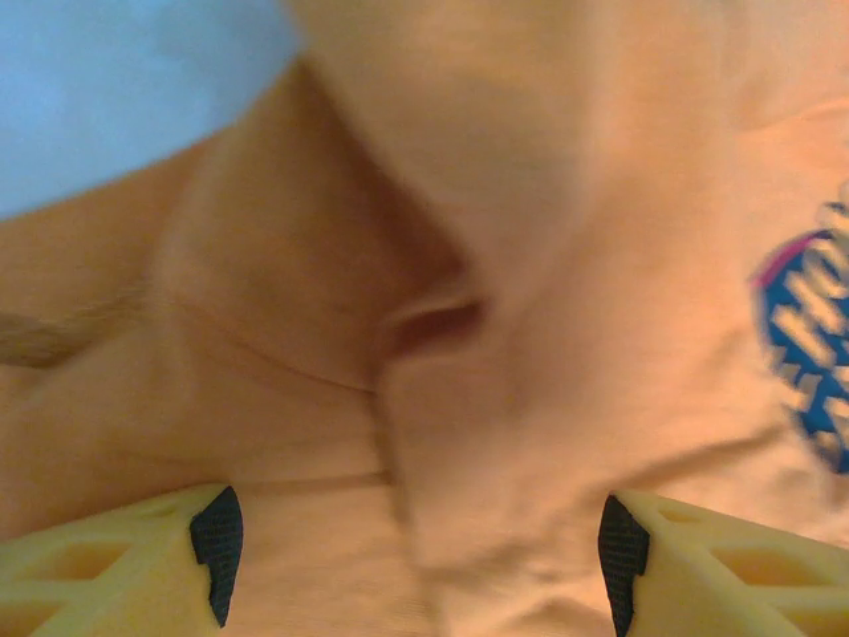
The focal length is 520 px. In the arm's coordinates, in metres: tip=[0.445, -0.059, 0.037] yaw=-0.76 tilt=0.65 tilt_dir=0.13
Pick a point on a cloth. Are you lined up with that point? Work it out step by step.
Cloth: at (446, 305)
Spot straight below the gripper: (373, 481)
Offset right in the image ≈ 0.012 m
Offset up in the image ≈ 0.038 m
Image right, in the arm's axes = (cos(yaw), sin(yaw)) = (cos(-0.76), sin(-0.76)) = (0.725, -0.689)
Image up, in the arm's axes = (-sin(yaw), cos(yaw)) = (0.689, 0.725)
Move = offset right · image right + offset up · image up = 0.012 · (0.725, -0.689) + 0.038 · (0.689, 0.725) = (0.035, 0.019) m
Goal = tip + move = (0.445, -0.059) + (0.035, 0.019) = (0.480, -0.040) m
Distance to move = √(0.035² + 0.019²) = 0.040 m
Lined up (within 0.02 m)? 0.040 ≥ 0.02, so no
